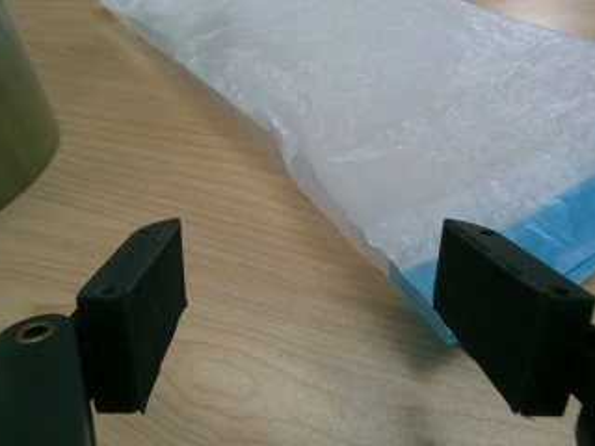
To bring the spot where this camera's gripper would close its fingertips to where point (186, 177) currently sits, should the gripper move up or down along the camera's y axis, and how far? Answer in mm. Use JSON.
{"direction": "up", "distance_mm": 31}

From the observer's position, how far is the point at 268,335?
147 mm

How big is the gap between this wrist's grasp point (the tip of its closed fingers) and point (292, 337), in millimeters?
49

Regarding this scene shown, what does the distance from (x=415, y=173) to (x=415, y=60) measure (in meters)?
0.12

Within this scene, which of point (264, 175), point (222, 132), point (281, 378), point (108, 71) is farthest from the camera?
point (108, 71)

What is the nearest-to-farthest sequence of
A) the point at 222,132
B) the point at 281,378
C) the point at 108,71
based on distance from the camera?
the point at 281,378
the point at 222,132
the point at 108,71

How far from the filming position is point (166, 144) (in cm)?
23.7

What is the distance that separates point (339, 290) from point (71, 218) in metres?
0.14

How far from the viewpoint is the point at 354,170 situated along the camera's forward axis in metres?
0.20

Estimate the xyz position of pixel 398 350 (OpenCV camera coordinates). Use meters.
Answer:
(0.035, 0.044, 0.142)

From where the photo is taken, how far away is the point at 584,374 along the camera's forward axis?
7.0 cm

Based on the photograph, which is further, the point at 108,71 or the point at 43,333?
the point at 108,71

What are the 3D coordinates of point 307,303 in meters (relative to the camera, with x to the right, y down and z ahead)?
(0.004, 0.031, 0.156)

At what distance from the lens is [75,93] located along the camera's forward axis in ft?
0.97

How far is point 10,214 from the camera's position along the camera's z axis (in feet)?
0.67

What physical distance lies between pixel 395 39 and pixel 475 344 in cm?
27.5

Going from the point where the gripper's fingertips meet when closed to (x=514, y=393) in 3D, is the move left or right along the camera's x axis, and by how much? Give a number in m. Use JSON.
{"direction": "right", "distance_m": 0.038}

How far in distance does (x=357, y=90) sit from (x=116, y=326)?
22.7cm

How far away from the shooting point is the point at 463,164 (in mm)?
197

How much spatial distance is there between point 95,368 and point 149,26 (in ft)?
1.16

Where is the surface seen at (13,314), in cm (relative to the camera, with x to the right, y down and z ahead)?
(-11.7, 3.8, 15.9)

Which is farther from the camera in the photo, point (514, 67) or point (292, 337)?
point (514, 67)

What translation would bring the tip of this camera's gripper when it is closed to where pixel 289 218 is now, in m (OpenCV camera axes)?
(-0.006, -0.008, 0.075)

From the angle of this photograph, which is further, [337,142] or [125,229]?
[337,142]

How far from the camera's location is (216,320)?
0.501 feet

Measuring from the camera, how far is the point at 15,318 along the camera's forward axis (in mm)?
158

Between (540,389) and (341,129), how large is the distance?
0.18 metres
